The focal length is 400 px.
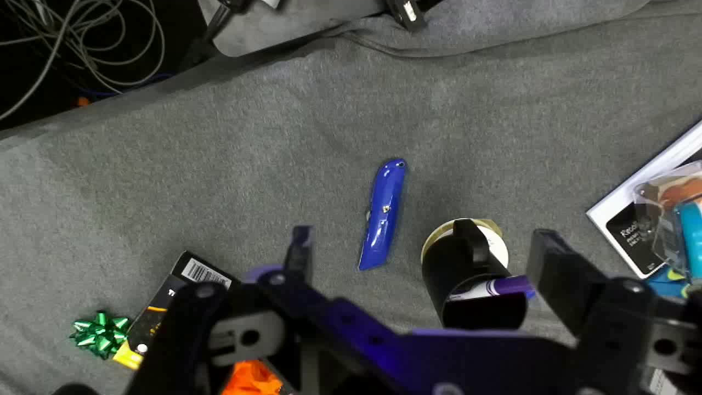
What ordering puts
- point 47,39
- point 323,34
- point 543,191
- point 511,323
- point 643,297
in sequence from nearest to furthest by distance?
point 643,297 < point 511,323 < point 323,34 < point 543,191 < point 47,39

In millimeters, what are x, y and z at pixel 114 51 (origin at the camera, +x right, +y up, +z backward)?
(-645, 404, -1102)

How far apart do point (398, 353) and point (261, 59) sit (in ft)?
1.331

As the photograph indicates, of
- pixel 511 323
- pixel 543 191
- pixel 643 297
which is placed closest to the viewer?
pixel 643 297

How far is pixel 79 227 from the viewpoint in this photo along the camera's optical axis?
0.457 meters

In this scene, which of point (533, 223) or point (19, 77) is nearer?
point (533, 223)

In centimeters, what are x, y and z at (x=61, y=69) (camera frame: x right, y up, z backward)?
(-79.8, 35.8, -111.0)

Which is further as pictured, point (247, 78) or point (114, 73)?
point (114, 73)

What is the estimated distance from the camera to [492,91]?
1.423 ft

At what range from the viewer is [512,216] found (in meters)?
0.479

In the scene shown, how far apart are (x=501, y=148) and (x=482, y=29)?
12.9cm

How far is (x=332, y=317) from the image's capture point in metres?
0.091

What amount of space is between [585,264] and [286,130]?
35.4 cm

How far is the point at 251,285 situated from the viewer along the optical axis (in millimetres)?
119

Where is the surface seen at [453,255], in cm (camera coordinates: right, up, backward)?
(10.2, -5.6, -40.3)

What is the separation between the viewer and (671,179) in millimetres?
445

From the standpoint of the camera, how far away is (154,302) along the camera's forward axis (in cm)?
42.9

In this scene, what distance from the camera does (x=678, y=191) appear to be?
0.426 m

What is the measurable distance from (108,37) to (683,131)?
4.130ft

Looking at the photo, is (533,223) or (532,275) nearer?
(532,275)

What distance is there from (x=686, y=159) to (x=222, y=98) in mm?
519

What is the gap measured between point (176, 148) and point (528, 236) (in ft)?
1.375

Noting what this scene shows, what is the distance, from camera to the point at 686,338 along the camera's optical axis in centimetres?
11.0
